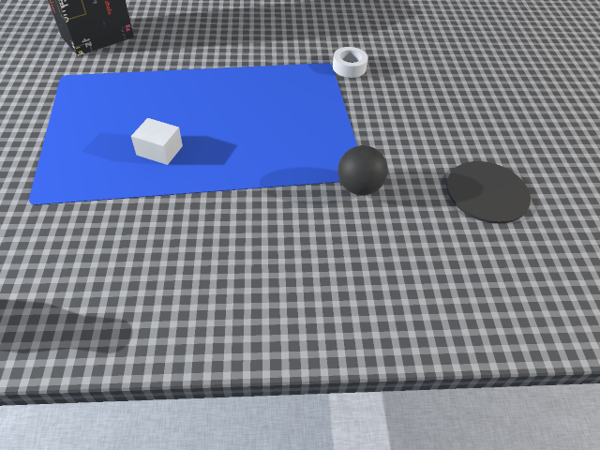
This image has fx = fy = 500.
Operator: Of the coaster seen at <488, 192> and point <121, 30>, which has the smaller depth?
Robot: the coaster seen at <488, 192>
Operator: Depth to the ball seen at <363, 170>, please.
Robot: 54.3 cm
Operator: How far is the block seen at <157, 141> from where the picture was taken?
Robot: 58.5 cm
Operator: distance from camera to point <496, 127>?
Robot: 67.5 cm
